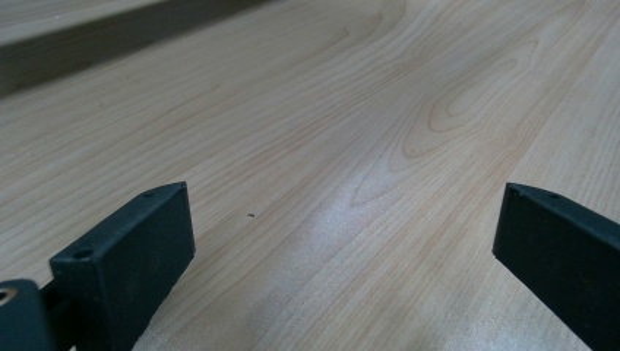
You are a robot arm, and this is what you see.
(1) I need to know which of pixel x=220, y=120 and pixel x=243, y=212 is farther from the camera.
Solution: pixel x=220, y=120
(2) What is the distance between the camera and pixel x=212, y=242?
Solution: 183 mm
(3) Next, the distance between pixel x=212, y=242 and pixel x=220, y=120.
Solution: 108 mm
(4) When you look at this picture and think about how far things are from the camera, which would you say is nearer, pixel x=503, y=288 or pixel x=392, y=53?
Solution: pixel x=503, y=288
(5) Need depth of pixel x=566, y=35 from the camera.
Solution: 355 mm
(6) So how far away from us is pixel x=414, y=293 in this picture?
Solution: 165 mm
